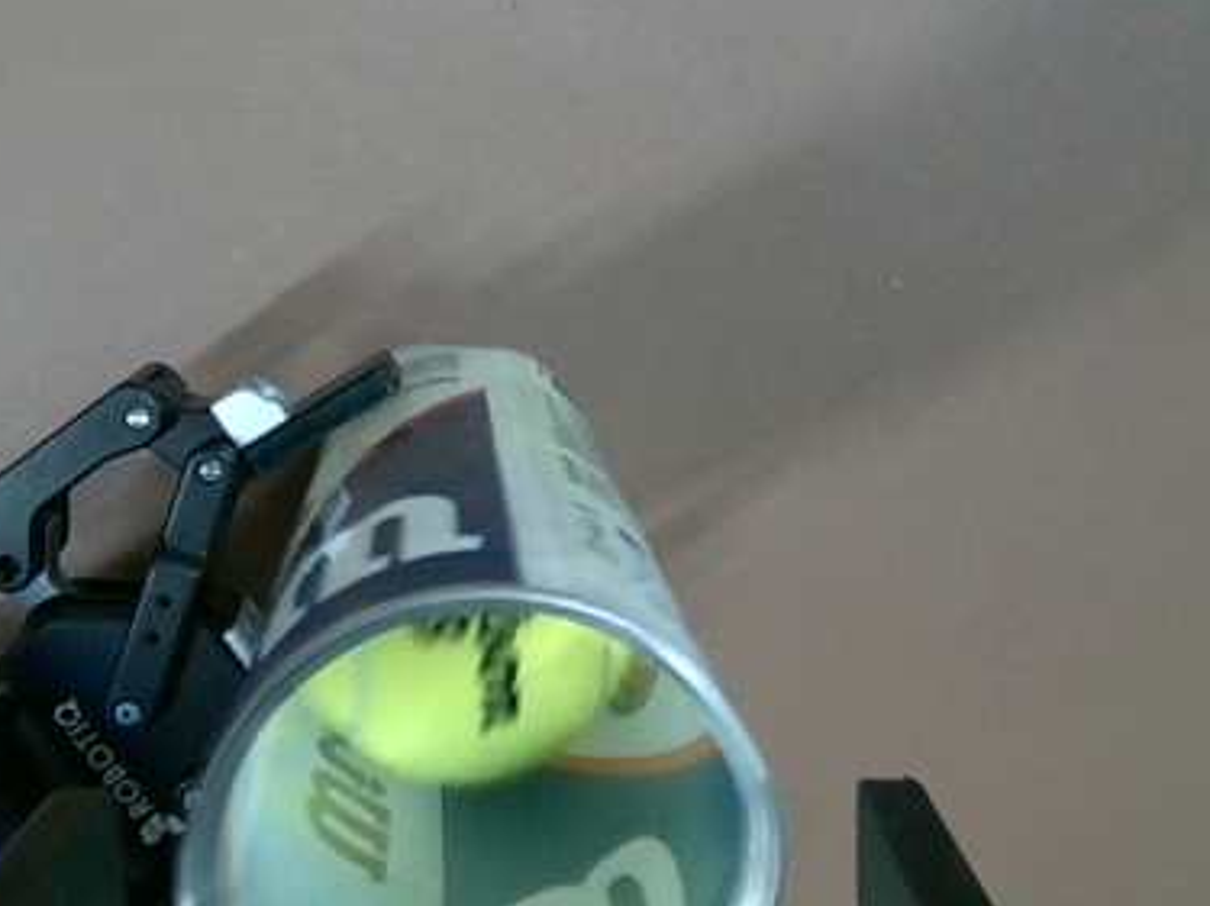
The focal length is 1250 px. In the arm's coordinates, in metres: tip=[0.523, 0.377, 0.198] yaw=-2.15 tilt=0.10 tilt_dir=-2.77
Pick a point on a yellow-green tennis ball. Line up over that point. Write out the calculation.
Yellow-green tennis ball: at (456, 698)
Spot straight below the gripper: (485, 638)
Error right in the picture: about -0.005 m
Error up in the picture: about -0.010 m
Picture right, in the arm's axes = (cos(yaw), sin(yaw)) = (cos(-2.15), sin(-2.15)) = (-0.547, -0.837)
Picture up, in the arm's axes = (-sin(yaw), cos(yaw)) = (0.837, -0.547)
Move = error right * picture right + error up * picture up = -0.005 * (-0.547, -0.837) + (-0.010) * (0.837, -0.547) = (-0.006, 0.010) m
Goal = tip + move = (0.523, 0.377) + (-0.006, 0.010) = (0.517, 0.387) m
Distance to move = sqrt((-0.006)^2 + 0.010^2) = 0.012 m
Lined up already (within 0.02 m)? 0.012 < 0.02, so yes
